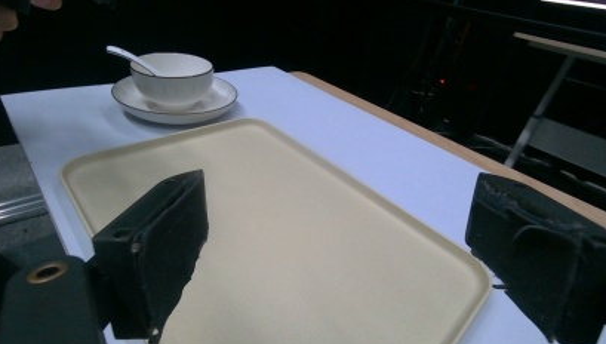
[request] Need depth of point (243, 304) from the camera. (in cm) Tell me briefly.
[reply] Relative to the camera, point (243, 304) sits at a depth of 24.9 centimeters.
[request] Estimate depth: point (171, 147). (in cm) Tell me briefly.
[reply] Point (171, 147) appears at a camera distance of 41.4 centimeters.
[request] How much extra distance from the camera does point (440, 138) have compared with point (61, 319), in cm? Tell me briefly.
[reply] Subtracting the depth of point (61, 319) from that of point (440, 138) gives 55.7 centimeters.
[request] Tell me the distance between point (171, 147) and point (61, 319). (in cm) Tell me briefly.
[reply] The actual distance between point (171, 147) and point (61, 319) is close to 39.0 centimeters.
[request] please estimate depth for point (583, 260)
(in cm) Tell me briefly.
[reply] Measured from the camera, point (583, 260) is 5.7 centimeters away.
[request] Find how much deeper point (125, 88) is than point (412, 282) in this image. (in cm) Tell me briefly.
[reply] How much farther point (125, 88) is than point (412, 282) from the camera: 20.1 centimeters.
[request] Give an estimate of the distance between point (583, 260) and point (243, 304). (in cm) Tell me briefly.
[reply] The direct distance between point (583, 260) and point (243, 304) works out to 23.1 centimeters.
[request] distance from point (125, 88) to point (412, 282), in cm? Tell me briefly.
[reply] The distance separating point (125, 88) and point (412, 282) is roughly 47.7 centimeters.
